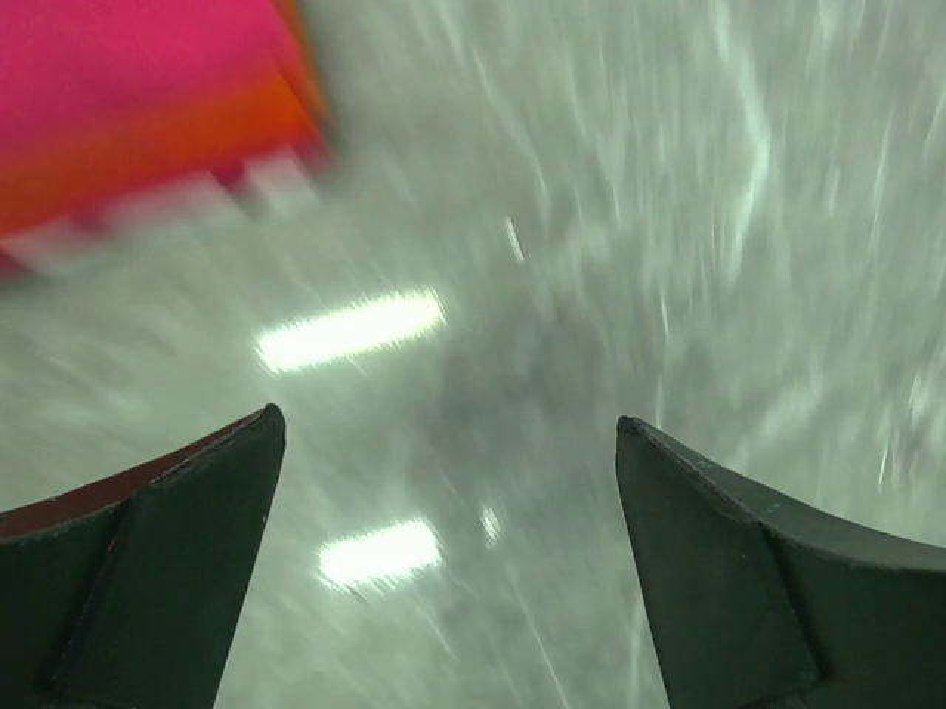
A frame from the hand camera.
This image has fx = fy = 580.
Looking down the gripper's axis, the fingertips are behind the pink fabric near (83, 62) by 0.130 meters.
Relative to the gripper, the pink fabric near (83, 62) is on the left.
